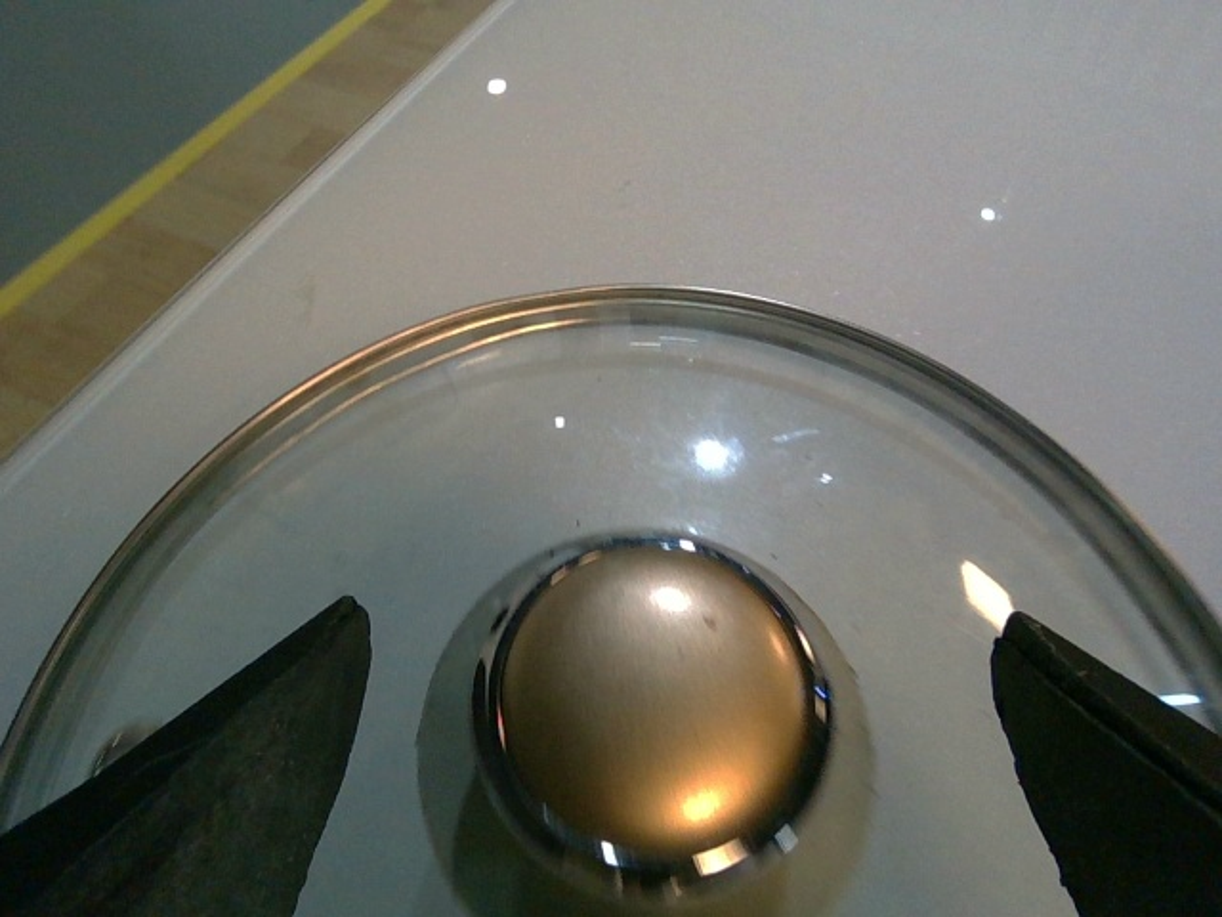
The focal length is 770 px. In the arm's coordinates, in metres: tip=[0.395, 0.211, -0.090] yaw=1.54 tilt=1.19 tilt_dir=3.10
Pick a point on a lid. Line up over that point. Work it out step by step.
Lid: at (506, 438)
Going straight down, the gripper lands at: (675, 630)
Offset right in the picture ≈ -0.034 m
Offset up in the picture ≈ 0.087 m
Picture right, in the arm's axes = (cos(yaw), sin(yaw)) = (cos(1.54), sin(1.54)) = (0.031, 1.000)
Picture up, in the arm's axes = (-sin(yaw), cos(yaw)) = (-1.000, 0.031)
Move = offset right × picture right + offset up × picture up = -0.034 × (0.031, 1.000) + 0.087 × (-1.000, 0.031) = (-0.088, -0.031) m
New position = tip + move = (0.395, 0.211) + (-0.088, -0.031) = (0.307, 0.180) m
Distance to move = √((-0.088)² + (-0.031)²) = 0.093 m
Lined up before the move (within 0.02 m)? 0.093 ≥ 0.02, so no
